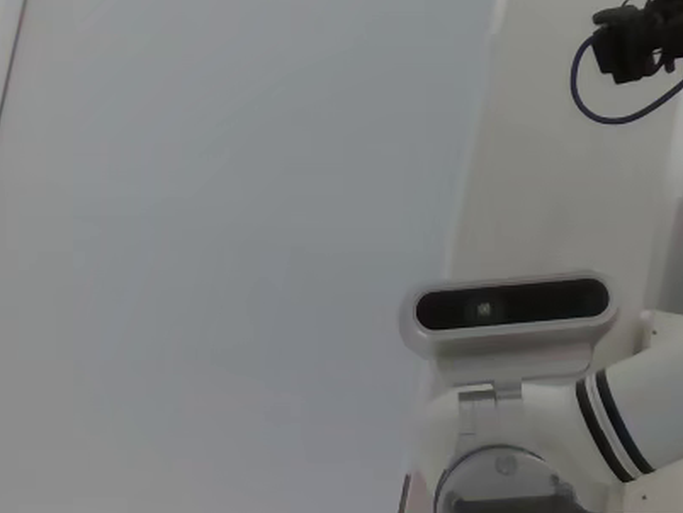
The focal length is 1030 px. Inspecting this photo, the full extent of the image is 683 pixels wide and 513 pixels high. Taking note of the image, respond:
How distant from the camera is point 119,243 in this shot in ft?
2.786

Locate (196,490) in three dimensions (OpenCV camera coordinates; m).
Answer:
(-0.113, 0.182, 0.820)

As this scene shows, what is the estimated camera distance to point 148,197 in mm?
849

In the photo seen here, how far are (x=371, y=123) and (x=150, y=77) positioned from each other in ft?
0.618

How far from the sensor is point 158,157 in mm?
852

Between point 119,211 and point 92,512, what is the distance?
238 mm

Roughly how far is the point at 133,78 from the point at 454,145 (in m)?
0.271

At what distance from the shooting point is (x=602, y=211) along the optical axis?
5.176 feet

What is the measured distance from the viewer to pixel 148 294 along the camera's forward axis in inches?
33.12

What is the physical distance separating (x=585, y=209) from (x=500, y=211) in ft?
0.437

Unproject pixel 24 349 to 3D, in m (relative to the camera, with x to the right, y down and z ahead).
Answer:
(-0.254, 0.074, 0.851)

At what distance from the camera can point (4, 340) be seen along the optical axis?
85.4 centimetres

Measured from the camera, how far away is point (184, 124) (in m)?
0.851

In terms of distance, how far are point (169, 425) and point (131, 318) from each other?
0.297ft

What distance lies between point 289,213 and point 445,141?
0.451 ft

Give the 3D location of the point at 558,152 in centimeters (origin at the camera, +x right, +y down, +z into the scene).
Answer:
(33.3, -16.1, 157.7)

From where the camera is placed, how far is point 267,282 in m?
0.828

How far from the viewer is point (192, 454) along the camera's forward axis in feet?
2.701
